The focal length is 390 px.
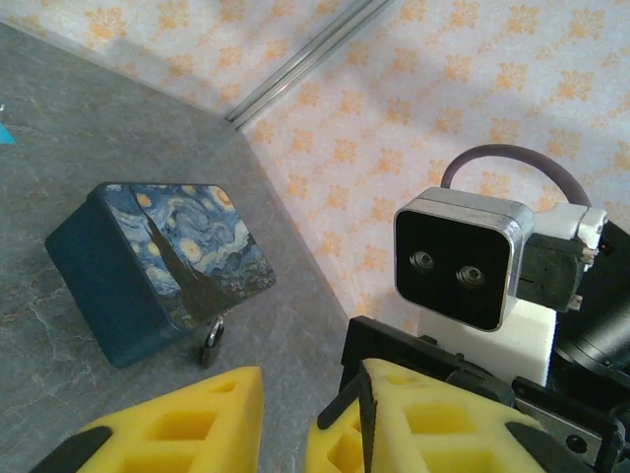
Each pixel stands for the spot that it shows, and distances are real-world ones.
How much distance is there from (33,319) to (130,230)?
0.089 meters

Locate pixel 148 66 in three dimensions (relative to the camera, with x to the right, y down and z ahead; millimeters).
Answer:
(-254, -268, 603)

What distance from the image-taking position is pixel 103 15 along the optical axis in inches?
19.59

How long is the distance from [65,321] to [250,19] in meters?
0.554

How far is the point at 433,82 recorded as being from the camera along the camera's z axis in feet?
2.302

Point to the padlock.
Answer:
(213, 342)

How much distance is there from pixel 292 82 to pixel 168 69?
25.8 cm

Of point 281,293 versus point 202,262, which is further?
point 281,293

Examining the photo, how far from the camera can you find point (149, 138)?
0.512 meters

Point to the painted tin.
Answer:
[162, 261]

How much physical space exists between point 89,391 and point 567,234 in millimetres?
302

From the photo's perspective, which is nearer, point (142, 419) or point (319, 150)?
point (142, 419)

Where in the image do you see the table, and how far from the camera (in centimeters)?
(59, 149), 37.3 centimeters

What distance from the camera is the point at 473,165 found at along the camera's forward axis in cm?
68.0

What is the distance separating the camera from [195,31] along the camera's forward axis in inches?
23.47

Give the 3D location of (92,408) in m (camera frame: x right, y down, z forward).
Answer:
(-0.152, 0.119, 0.267)

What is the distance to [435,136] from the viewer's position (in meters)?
0.703

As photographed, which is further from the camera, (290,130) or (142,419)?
(290,130)

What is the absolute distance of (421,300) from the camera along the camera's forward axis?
0.153m

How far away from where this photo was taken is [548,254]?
0.123 meters
